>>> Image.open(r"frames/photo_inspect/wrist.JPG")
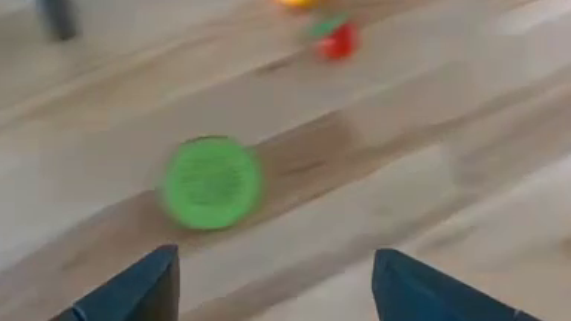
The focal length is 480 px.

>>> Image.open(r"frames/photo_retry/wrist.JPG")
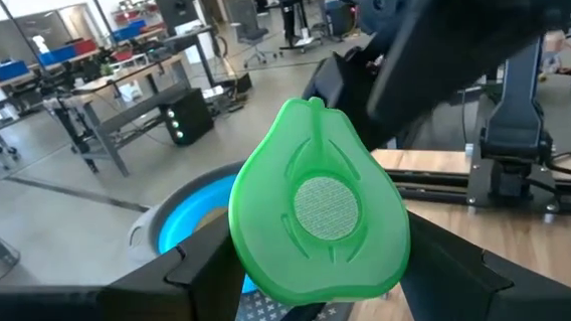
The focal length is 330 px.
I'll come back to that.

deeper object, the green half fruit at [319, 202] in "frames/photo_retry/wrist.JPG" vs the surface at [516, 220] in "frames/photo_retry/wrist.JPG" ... The surface at [516, 220] in "frames/photo_retry/wrist.JPG".
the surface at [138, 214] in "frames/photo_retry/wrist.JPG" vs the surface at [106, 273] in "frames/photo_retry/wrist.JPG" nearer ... The surface at [106, 273] in "frames/photo_retry/wrist.JPG".
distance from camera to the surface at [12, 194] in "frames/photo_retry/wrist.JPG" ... 3.526 m.
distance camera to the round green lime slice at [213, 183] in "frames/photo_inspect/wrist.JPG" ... 0.236 m.
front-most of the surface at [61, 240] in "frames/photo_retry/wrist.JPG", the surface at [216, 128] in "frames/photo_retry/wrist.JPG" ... The surface at [61, 240] in "frames/photo_retry/wrist.JPG".
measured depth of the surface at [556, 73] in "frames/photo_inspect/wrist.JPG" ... 0.353 m.
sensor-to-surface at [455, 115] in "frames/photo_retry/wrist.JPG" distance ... 2.289 m.
